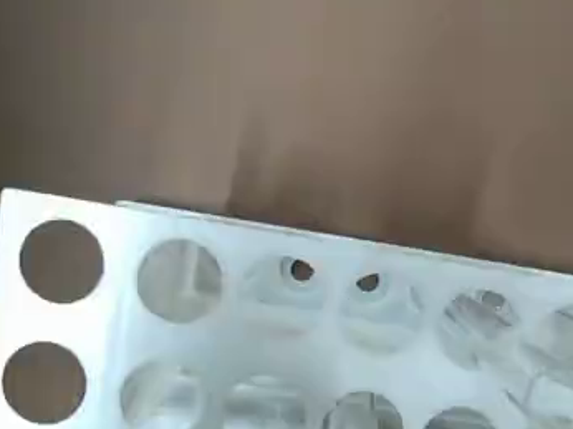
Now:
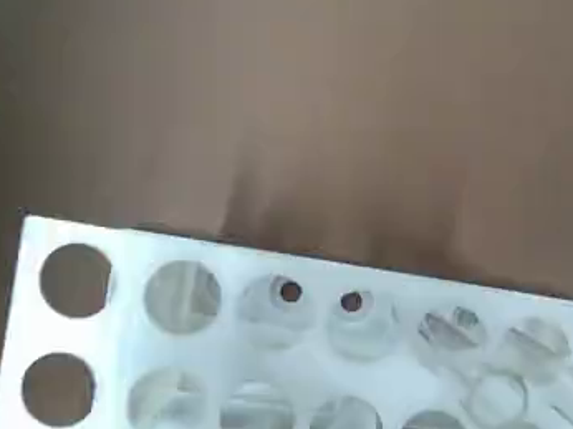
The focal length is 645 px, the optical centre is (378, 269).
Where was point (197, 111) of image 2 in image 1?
[197, 77]
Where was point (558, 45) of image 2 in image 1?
out of view
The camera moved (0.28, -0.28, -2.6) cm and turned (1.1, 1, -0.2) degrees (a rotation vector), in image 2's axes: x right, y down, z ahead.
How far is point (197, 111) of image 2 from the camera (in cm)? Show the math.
Same point in image 1: (197, 77)
Lens distortion: small
Without the rotation = (197, 77) rotated by (-1.1, -1, 0.2) degrees = (186, 89)
Disparity in y = 89 − 111 = -22 px
Pixels from centre = 89 − 269 = -180 px
Depth = (focal length × move down − pixels from centre × move ahead) ÷ disparity = (645 × (-0.28) − (-180) × (-2.6)) ÷ (-22) = (-180.6 − 468) ÷ (-22) = -648.6 ÷ (-22) = 29.5 cm
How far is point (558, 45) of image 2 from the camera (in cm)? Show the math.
Same point in image 1: out of view, so can't triangulate
Depth by eye ≈ 30.0 cm
